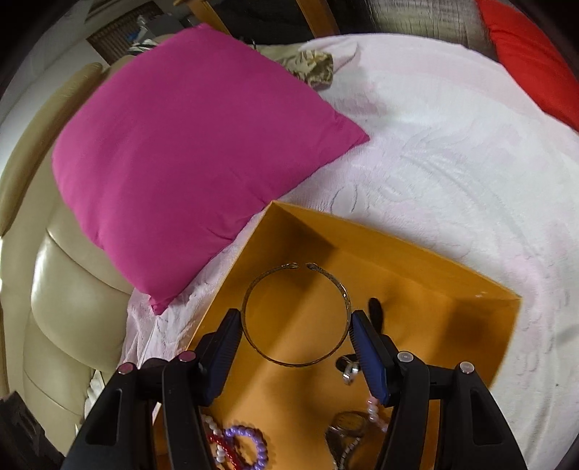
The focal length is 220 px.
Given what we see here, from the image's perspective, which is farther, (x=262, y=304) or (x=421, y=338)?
(x=262, y=304)

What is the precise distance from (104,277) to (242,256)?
0.299m

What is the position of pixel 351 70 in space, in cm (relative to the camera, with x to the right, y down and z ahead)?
(9.8, -30.9, 26.7)

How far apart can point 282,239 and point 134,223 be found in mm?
161

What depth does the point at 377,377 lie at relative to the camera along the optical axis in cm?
7.3

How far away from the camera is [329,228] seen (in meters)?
0.177

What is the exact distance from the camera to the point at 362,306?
176 millimetres

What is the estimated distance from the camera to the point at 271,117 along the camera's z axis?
0.216 m

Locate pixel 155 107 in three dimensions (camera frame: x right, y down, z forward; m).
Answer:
(-0.154, -0.166, 0.173)

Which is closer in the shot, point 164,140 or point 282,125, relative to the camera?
point 164,140

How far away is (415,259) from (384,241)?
24mm

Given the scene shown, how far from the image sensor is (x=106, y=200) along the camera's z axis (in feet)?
0.590

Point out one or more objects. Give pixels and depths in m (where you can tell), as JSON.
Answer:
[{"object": "wristwatch", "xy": [347, 427], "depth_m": 0.126}, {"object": "thin open metal bangle", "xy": [340, 289]}, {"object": "orange tray", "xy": [398, 253], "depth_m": 0.141}, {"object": "white-pink blanket", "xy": [452, 152], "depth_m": 0.205}]

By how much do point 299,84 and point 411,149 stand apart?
0.554 ft

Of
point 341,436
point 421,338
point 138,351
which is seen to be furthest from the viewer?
point 138,351

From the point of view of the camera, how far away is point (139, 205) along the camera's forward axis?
0.189 metres

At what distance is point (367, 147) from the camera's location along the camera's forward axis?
25.9 cm

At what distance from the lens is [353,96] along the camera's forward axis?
0.294 m
